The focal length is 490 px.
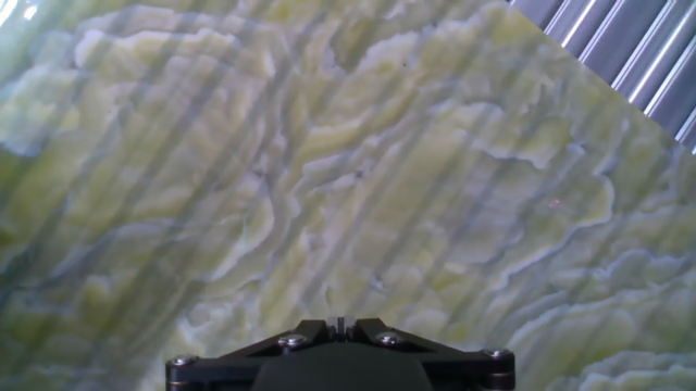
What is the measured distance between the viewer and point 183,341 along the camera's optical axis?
15.84 inches

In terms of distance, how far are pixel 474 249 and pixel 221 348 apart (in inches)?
9.02

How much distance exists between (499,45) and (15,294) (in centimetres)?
43.6

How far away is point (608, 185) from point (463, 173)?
133mm

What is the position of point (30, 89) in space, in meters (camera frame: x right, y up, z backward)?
(-0.240, 0.076, -0.370)

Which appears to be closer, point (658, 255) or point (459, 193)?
point (459, 193)

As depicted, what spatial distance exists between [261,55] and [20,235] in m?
0.231

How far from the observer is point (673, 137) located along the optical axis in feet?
1.454

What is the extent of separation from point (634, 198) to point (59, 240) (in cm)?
48.4

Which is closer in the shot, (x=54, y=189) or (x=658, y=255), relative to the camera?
(x=54, y=189)

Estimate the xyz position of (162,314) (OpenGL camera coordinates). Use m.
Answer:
(-0.152, -0.100, -0.398)

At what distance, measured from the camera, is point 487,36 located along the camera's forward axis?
16.18 inches

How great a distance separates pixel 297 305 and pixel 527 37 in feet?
0.976

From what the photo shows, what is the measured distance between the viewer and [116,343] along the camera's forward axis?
1.298 feet

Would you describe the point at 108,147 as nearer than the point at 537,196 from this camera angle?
Yes

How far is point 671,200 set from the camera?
0.447m

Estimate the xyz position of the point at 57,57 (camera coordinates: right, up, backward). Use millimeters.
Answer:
(-221, 101, -370)

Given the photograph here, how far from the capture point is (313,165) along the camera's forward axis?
1.320 feet

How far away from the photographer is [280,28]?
0.389m

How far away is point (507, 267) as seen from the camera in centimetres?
43.2

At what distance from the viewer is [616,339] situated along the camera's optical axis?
0.452 m
